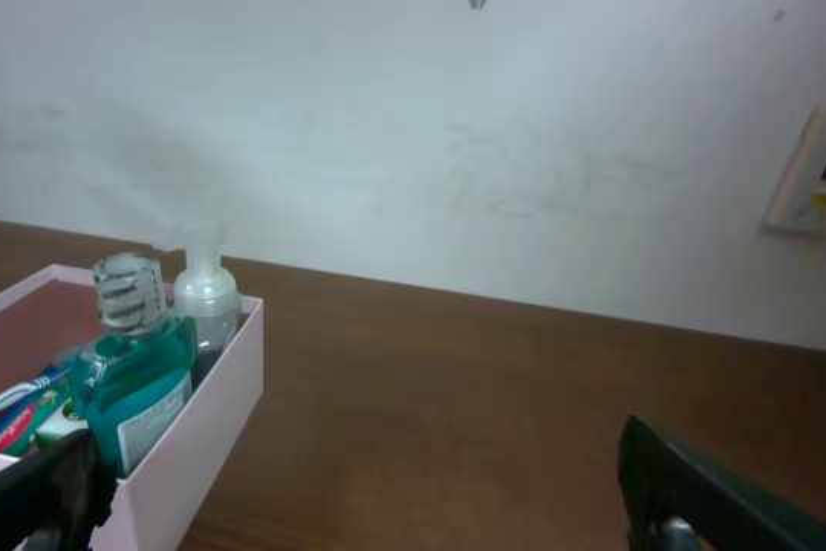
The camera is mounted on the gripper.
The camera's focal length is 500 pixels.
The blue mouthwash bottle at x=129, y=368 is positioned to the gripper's left.
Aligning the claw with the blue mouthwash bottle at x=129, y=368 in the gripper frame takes 110 mm to the left and 78 mm down.
